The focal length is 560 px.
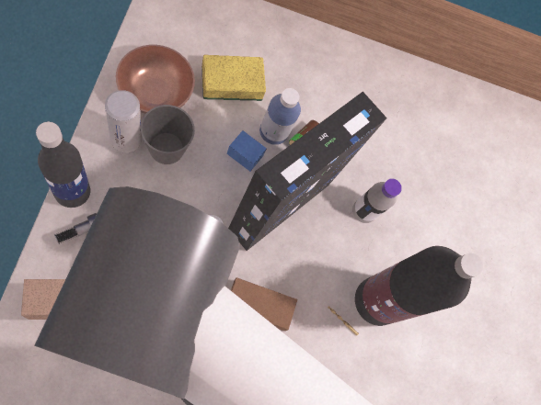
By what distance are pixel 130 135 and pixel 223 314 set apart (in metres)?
0.595

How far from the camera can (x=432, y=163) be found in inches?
43.45

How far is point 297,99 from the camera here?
3.055ft

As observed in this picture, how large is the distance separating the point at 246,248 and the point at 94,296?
0.615 m

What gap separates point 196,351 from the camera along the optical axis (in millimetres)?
376

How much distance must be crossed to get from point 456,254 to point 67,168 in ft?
1.818

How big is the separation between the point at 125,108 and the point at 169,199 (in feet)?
1.752

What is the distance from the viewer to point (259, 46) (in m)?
1.108

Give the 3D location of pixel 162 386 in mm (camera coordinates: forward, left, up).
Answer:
(350, 69, -117)

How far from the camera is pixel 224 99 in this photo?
105.3 centimetres

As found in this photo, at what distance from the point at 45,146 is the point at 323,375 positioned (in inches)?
19.83

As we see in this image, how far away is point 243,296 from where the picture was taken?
0.917 meters

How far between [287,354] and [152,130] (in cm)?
65.2

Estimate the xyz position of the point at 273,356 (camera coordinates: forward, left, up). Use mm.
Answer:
(400, -2, -112)

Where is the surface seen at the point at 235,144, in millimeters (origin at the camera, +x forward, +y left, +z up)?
(990, 63, 103)

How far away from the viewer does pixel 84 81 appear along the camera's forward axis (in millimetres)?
1851

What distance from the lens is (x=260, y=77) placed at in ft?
3.424

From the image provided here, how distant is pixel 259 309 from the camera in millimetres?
916
